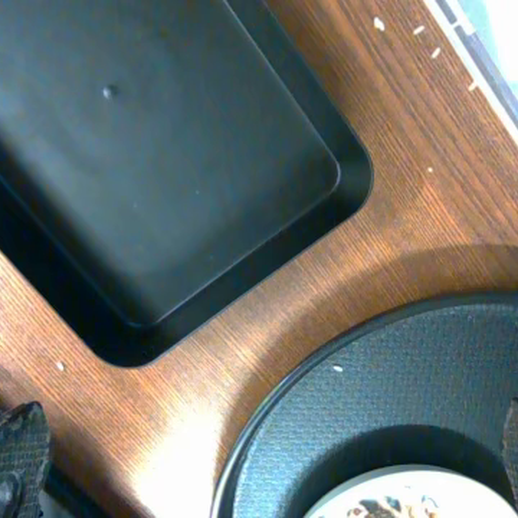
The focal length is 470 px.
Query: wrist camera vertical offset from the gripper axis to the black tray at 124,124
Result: up 23mm
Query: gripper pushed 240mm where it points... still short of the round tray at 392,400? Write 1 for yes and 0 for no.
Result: 0
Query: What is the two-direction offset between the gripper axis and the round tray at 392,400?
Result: right 78mm, then down 161mm
